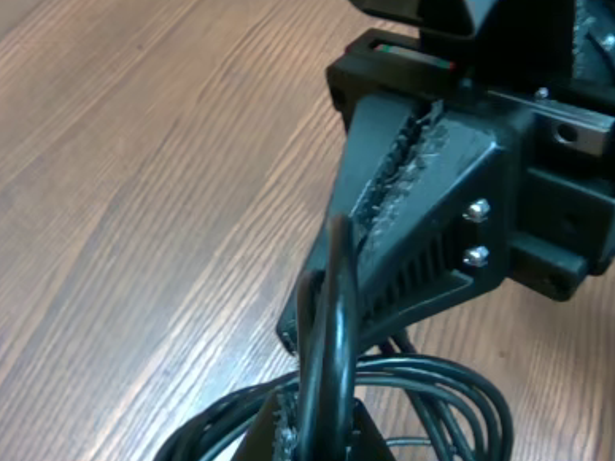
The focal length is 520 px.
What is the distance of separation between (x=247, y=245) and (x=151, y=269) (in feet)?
0.28

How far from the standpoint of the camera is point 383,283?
135 millimetres

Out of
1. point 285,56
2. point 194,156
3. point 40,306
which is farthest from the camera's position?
point 285,56

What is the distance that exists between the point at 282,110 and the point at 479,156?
444 mm

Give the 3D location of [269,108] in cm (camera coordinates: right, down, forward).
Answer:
(-4.0, -13.0, 55.5)

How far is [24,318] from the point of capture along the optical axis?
436mm

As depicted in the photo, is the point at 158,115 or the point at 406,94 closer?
the point at 406,94

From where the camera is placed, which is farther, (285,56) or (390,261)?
(285,56)

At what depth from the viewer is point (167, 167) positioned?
0.52 metres

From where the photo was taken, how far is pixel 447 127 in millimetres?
137

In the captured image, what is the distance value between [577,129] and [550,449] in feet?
1.11

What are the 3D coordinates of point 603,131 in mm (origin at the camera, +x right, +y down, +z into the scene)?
(74, -25, 127)

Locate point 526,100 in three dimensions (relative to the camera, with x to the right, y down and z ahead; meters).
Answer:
(0.060, -0.035, 0.139)

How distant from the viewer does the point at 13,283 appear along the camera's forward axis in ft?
1.49

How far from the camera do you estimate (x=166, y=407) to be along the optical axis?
40.0 cm

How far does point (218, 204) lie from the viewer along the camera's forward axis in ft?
1.62

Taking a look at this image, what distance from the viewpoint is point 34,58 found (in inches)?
23.39

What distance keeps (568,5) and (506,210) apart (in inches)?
2.11

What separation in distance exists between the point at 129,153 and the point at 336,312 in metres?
0.48

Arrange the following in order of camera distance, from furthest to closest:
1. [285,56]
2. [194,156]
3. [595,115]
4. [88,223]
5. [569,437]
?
[285,56] > [194,156] > [88,223] > [569,437] > [595,115]

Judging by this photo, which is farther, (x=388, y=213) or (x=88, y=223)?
(x=88, y=223)

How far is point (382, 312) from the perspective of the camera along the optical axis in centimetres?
14.7

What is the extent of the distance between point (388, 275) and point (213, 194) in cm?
38.5
